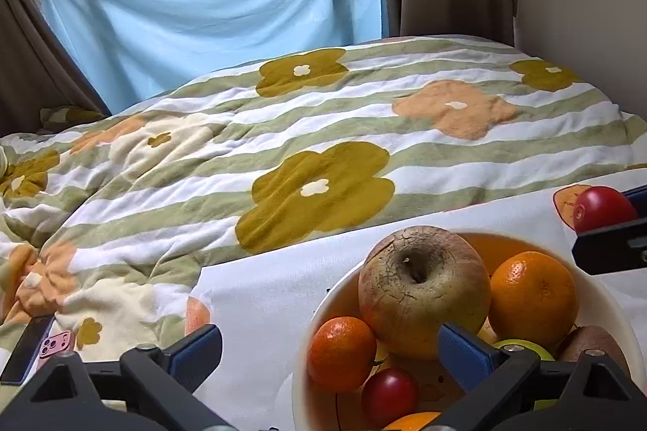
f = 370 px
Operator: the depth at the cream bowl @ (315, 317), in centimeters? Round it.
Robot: 20 cm
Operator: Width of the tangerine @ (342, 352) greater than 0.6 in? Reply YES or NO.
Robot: YES
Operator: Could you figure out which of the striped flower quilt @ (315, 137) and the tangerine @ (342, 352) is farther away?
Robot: the striped flower quilt
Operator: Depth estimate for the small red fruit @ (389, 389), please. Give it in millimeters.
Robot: 170 mm
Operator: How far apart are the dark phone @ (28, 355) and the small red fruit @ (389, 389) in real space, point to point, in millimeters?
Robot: 618 mm
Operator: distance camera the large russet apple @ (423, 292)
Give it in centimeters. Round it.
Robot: 17 cm
